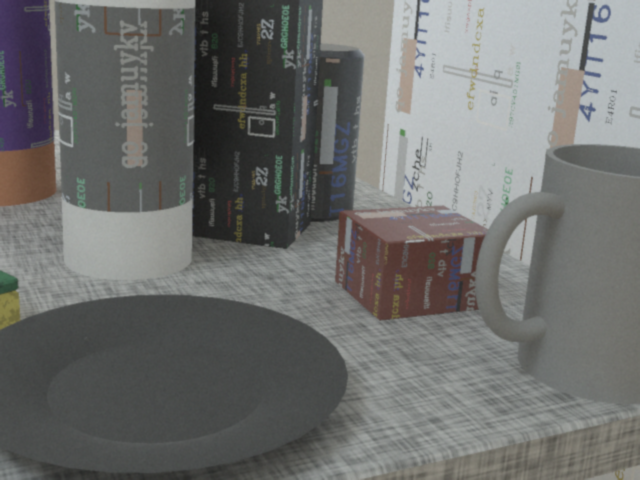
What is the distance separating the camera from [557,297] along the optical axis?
374 mm

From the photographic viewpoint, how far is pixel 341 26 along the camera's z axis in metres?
2.768

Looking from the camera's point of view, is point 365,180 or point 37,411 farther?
point 365,180

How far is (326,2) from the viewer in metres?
2.749

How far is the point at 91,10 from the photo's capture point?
17.18 inches

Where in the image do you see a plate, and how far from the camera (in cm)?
(162,383), 35.8 cm

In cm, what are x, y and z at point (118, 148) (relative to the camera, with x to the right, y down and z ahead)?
(-10.9, -4.9, 45.7)

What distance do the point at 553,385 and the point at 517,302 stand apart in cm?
10.5

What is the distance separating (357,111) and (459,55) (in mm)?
338

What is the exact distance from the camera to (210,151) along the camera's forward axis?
21.38 inches

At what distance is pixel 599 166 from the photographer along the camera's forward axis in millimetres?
412

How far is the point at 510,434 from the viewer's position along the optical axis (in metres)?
0.342

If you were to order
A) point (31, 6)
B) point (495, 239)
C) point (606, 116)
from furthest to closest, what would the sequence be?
point (606, 116)
point (31, 6)
point (495, 239)

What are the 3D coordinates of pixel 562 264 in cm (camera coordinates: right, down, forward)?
(10.6, 1.1, 36.9)

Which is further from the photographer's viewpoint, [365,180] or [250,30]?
[365,180]

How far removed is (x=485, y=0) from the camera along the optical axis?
853 mm

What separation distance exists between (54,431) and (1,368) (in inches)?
2.20

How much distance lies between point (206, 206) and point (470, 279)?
7.40 inches
